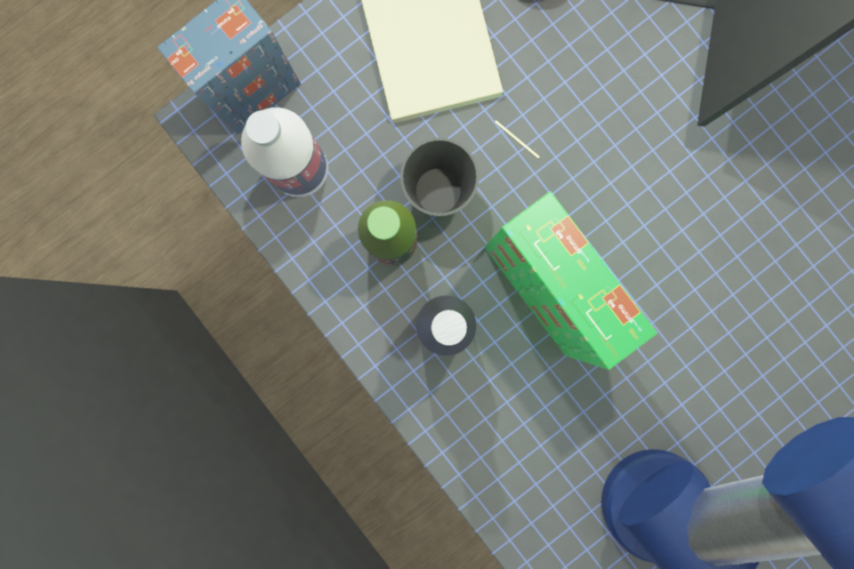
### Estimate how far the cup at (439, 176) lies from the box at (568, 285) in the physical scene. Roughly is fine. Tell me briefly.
Around 27 centimeters.

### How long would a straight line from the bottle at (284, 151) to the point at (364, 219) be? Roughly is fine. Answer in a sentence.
They're about 10 centimeters apart.

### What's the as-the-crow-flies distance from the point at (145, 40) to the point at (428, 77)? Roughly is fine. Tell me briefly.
Looks like 117 centimeters.

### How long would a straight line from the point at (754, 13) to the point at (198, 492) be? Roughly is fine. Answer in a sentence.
The distance is about 94 centimeters.

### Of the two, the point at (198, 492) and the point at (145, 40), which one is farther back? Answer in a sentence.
The point at (145, 40) is more distant.

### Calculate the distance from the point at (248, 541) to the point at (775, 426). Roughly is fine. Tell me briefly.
roughly 76 centimeters

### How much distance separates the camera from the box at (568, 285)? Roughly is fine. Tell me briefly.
Estimated at 67 centimeters.

